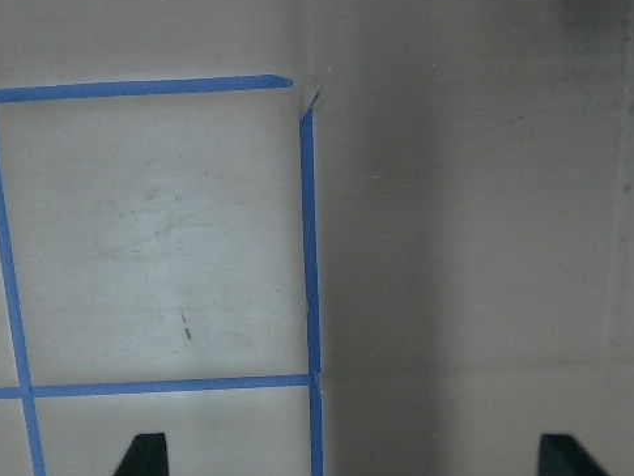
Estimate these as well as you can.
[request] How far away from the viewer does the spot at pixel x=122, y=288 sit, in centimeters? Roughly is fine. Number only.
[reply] 47
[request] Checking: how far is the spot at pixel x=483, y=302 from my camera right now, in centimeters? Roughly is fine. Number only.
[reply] 49
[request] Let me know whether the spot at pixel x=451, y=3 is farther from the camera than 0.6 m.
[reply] nope
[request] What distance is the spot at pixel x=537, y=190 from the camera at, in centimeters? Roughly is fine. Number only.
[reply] 47
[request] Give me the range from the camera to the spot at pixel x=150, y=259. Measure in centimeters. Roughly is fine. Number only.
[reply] 47
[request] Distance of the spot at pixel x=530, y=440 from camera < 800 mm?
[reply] yep
